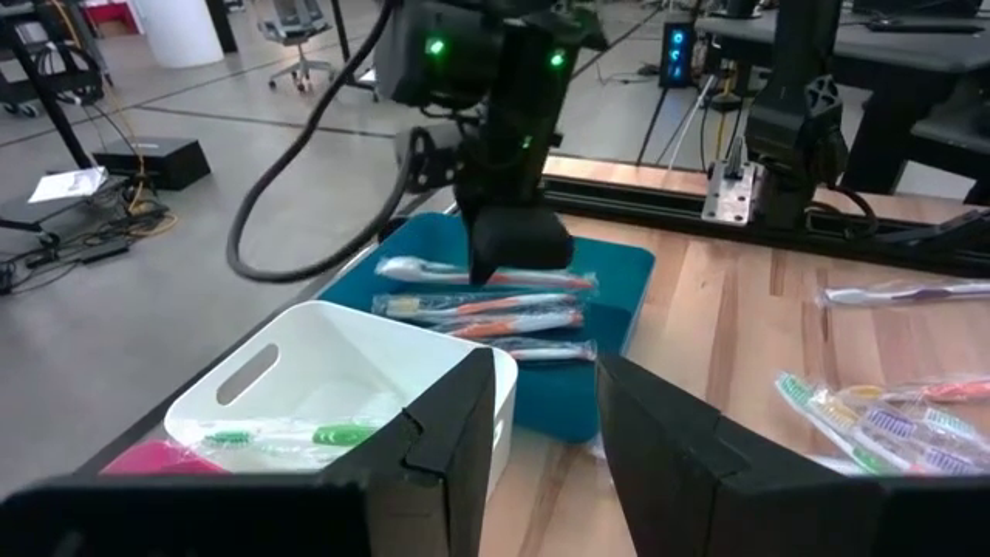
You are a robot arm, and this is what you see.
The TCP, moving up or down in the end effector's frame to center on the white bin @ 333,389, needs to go 17 centimeters down.
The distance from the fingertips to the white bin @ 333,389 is 34 centimeters.
